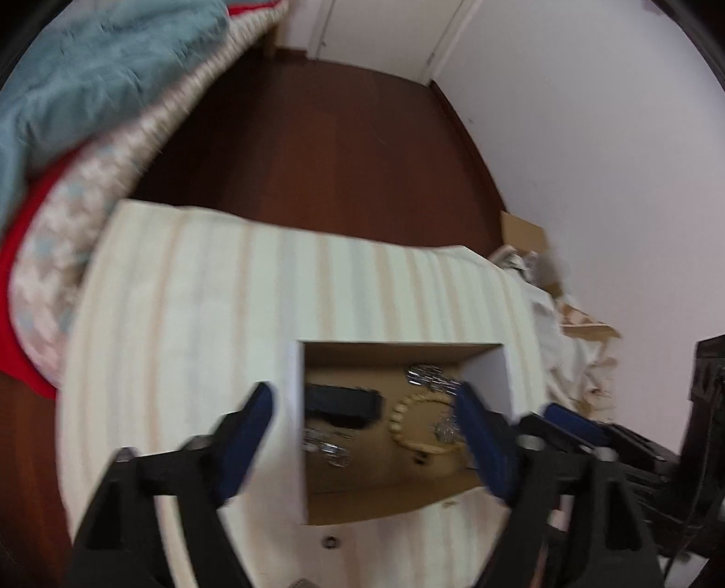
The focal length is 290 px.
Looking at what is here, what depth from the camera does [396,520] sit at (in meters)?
0.199

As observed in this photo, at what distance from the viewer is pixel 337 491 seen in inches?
7.83

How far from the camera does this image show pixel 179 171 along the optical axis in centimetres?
79.8

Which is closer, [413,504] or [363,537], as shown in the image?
[413,504]

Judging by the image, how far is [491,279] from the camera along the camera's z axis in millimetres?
358

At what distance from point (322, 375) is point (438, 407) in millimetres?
119

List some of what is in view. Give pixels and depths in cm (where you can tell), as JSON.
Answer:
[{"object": "striped cloth-covered table", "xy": [185, 295], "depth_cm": 23.1}, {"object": "open cardboard box", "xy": [294, 373], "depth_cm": 16.7}, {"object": "black strap", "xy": [341, 403], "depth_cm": 18.4}, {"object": "ring", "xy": [330, 541]}, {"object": "wooden bead bracelet", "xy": [400, 412]}, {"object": "silver chain", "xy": [428, 378]}]

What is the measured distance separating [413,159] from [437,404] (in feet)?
3.964

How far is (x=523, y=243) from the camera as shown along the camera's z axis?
32.29 inches

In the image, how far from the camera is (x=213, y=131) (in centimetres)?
92.7

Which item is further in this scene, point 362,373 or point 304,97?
point 304,97

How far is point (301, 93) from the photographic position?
4.030 ft

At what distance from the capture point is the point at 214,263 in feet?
0.832

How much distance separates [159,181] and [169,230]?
79.3cm

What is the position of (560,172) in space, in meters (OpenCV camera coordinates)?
(0.740, -0.468, 0.800)

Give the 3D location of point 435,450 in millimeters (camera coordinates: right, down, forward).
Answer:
(69, 148, 233)

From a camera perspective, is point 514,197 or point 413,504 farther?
point 514,197

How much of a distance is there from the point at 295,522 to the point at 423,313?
24.4cm
